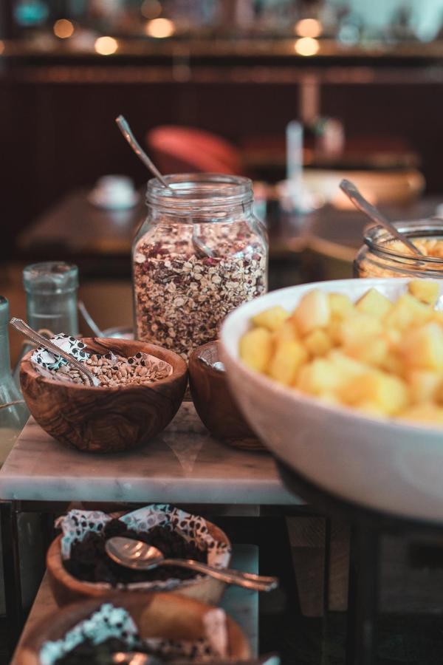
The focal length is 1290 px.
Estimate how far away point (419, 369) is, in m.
0.90
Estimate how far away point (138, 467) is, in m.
1.09
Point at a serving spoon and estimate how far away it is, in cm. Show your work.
Position in the image: (156, 558)
Edge pixels: (105, 546), (276, 586)
Apparent size = √((276 - 105)² + (586 - 546)²) = 176 px
Real size ≈ 13.7 cm
Distance from the camera = focal length × real size / apparent size = 1290 × 13.7 / 176 = 100.4 cm
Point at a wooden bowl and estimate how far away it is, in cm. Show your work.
Position in the image: (98, 590)
Edge pixels: (49, 581), (224, 582)
Apparent size = √((224 - 49)² + (582 - 581)²) = 175 px
Real size ≈ 13.3 cm
Distance from the camera = focal length × real size / apparent size = 1290 × 13.3 / 175 = 98.0 cm
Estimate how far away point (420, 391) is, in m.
0.89
